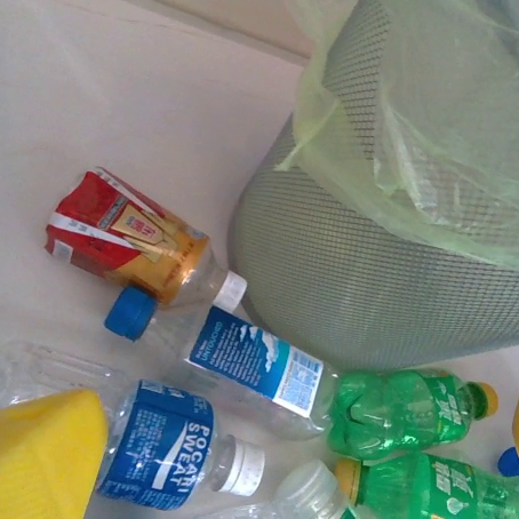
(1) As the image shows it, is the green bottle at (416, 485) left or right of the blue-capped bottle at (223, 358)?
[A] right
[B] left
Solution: A
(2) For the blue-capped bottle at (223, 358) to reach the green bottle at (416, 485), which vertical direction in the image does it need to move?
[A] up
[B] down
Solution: B
